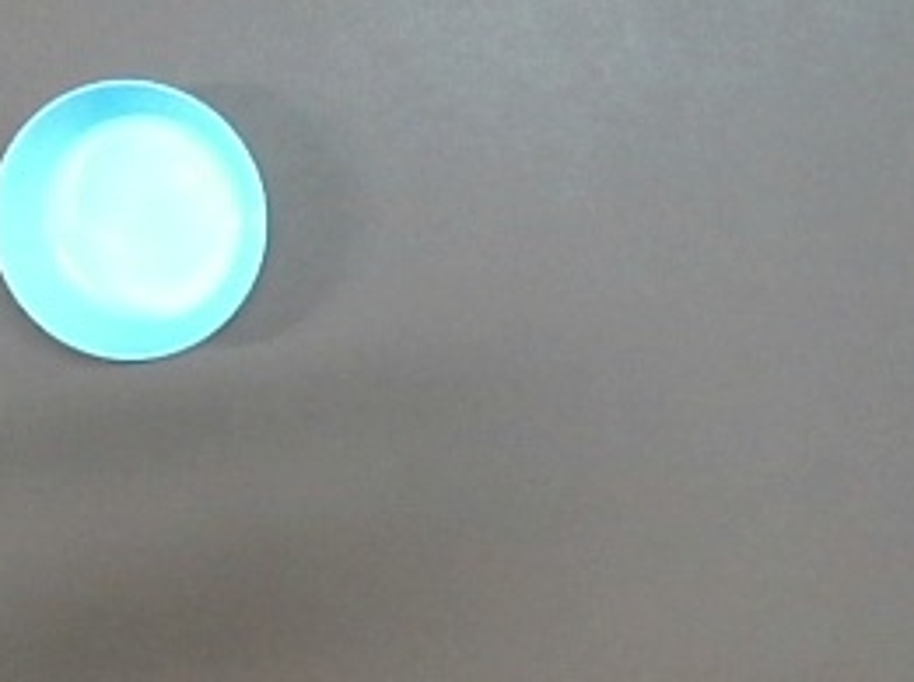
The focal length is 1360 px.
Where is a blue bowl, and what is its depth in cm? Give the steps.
Position in the image: (124, 201)
Endpoints: (127, 82), (127, 358)
Span in the image = 358 − 82 = 276 px
Real span ≈ 11.9 cm
Distance from the camera = focal length × real span / span in the image = 1360 × 11.9 / 276 = 58.6 cm
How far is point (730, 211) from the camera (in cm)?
60.0
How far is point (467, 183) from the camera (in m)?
0.603
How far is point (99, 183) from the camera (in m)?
0.601
